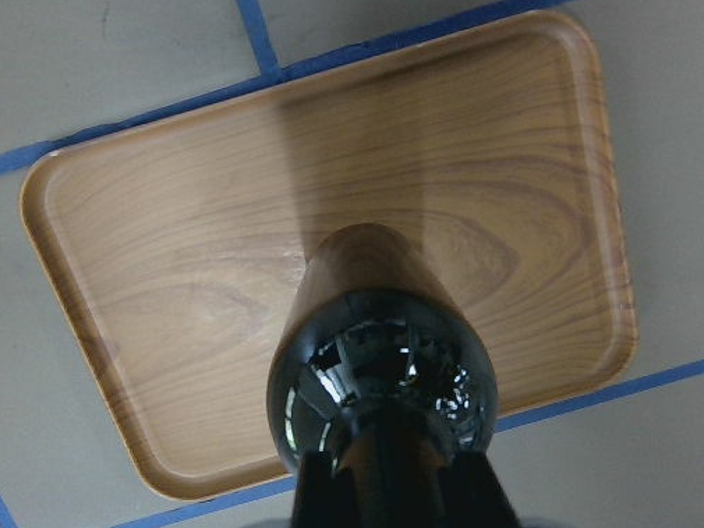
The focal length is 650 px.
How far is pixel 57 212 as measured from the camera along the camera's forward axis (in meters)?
0.341

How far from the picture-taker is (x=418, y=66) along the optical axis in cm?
33.4

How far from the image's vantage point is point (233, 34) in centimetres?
32.2

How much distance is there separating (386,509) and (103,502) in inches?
13.17

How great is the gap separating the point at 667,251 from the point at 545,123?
0.362 ft

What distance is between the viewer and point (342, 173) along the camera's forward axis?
348mm

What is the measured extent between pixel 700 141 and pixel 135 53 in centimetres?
30.6

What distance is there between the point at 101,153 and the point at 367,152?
0.139 meters

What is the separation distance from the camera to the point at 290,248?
359mm

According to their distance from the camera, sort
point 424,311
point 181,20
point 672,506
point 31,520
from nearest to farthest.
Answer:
1. point 424,311
2. point 181,20
3. point 31,520
4. point 672,506

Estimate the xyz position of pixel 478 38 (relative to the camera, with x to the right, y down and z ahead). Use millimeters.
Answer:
(65, -116, 332)

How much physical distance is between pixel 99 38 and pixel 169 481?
0.851ft

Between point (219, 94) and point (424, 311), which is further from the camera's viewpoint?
point (219, 94)

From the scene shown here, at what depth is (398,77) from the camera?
33.5 centimetres

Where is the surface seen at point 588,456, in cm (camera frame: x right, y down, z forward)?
(15.4, 12.5, 42.4)

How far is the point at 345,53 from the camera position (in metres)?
0.330

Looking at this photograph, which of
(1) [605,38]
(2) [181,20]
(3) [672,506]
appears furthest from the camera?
(3) [672,506]

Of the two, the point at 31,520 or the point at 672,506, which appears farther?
the point at 672,506

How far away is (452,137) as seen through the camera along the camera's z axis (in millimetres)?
347

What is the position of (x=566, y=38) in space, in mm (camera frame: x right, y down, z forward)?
(111, -117, 335)

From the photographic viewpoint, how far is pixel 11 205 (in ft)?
1.114

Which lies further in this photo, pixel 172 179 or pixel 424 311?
pixel 172 179

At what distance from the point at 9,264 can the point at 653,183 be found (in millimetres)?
360
